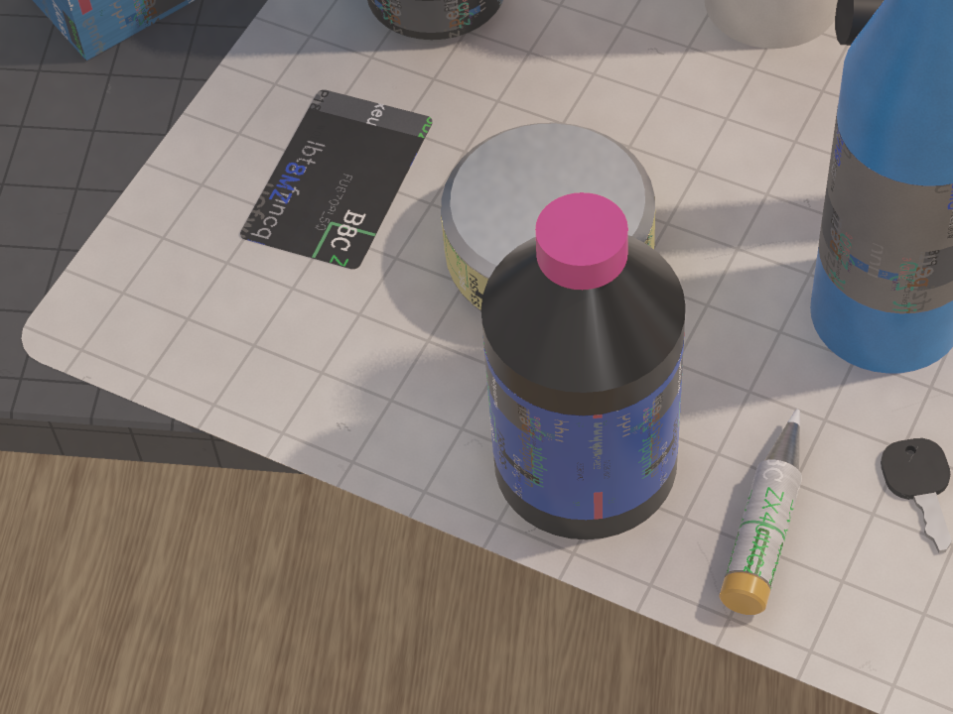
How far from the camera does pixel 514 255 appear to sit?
0.705m

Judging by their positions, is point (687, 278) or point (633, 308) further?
point (687, 278)

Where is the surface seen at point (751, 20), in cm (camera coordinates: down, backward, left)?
(-14.5, -88.5, -11.8)

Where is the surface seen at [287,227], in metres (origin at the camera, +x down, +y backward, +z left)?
(-0.054, -0.853, 0.078)

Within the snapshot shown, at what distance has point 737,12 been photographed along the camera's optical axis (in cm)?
88.6

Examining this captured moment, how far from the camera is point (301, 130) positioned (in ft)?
2.897

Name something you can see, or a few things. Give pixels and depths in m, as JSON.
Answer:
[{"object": "bottle", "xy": [584, 372], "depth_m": 0.679}, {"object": "key", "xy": [920, 482], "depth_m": 0.766}]

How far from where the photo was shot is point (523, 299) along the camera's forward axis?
0.683m

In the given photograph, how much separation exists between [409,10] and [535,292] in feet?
0.823

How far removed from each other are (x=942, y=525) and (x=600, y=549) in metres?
0.126

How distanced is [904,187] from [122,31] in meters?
0.379

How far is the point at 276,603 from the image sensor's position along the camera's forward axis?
4.790 feet

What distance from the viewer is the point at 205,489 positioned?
4.976ft

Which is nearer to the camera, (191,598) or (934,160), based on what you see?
(934,160)

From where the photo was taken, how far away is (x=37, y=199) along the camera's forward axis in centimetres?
87.1

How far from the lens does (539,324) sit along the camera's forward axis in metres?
0.679

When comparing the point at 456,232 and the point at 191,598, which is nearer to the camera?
the point at 456,232

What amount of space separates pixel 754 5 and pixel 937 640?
0.961ft
